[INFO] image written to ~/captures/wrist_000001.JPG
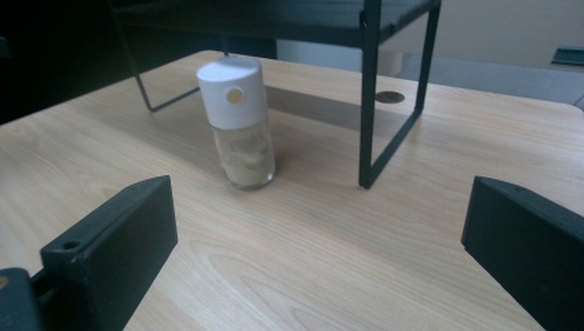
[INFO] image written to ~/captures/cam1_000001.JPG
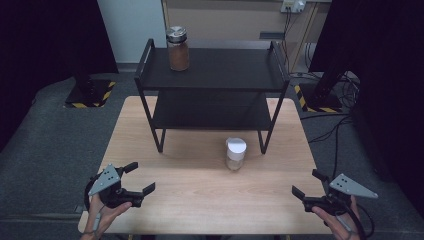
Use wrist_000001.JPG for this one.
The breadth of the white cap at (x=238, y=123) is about 0.07 metres.
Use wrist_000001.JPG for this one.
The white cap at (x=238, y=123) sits 0.34 metres from the camera.
